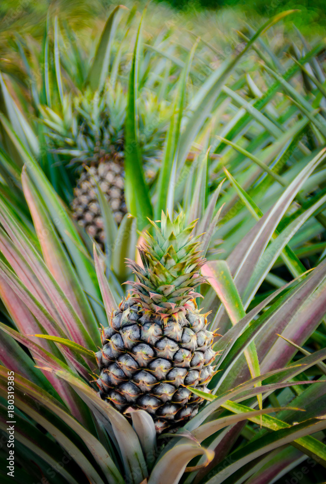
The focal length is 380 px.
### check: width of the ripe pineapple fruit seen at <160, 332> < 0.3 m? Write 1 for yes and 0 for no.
1

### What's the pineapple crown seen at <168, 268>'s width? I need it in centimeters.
8.6

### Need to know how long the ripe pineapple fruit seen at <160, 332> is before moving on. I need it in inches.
9.2

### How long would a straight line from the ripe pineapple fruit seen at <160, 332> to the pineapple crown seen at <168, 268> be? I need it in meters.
0.069

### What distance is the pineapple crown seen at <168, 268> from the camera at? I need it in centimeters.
40.8

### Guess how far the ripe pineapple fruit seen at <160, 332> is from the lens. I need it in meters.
0.408

